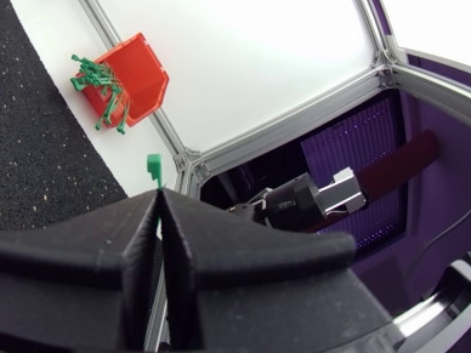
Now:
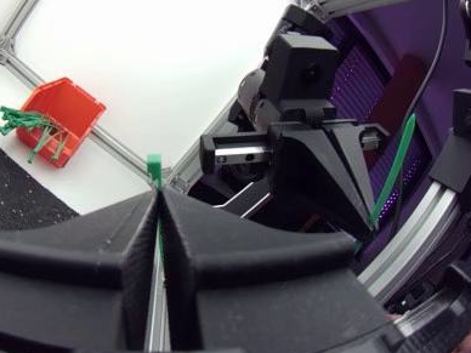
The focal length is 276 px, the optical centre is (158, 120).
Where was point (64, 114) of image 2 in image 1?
[125, 69]
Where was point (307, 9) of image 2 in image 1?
[380, 69]
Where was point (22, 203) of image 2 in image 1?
[77, 169]
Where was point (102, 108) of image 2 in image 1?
[165, 77]
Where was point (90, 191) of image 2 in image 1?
[130, 159]
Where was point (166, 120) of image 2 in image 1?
[215, 109]
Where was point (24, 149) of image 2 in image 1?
[82, 100]
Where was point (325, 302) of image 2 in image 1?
on the gripper
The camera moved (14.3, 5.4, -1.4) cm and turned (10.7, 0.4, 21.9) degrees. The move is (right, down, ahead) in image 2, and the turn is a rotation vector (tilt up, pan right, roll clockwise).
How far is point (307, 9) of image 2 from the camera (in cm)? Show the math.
In image 1: (380, 69)
Lens distortion: too large to triangulate
Depth by eye ≈ 69.2 cm
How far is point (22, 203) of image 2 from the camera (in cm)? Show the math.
In image 1: (77, 169)
Lens distortion: too large to triangulate
Depth by eye ≈ 39.1 cm
